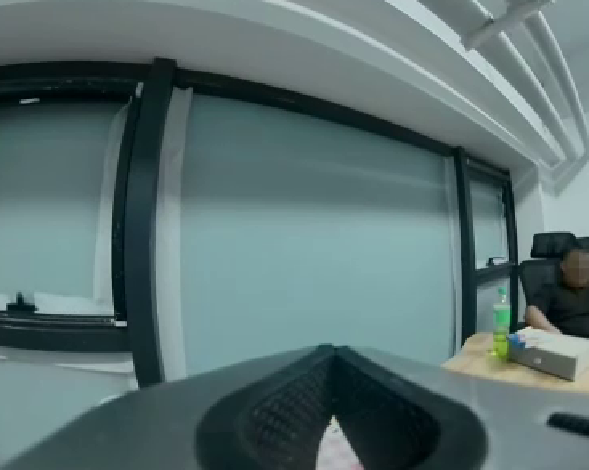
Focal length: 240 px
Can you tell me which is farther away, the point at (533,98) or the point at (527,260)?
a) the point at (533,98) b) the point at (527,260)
b
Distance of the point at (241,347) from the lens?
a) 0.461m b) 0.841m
b
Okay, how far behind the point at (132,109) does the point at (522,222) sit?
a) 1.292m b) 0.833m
b
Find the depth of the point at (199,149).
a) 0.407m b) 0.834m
b
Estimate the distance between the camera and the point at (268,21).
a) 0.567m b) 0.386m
a
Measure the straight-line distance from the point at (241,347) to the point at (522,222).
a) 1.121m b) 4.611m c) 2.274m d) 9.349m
c
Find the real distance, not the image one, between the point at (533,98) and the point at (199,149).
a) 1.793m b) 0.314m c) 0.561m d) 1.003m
a
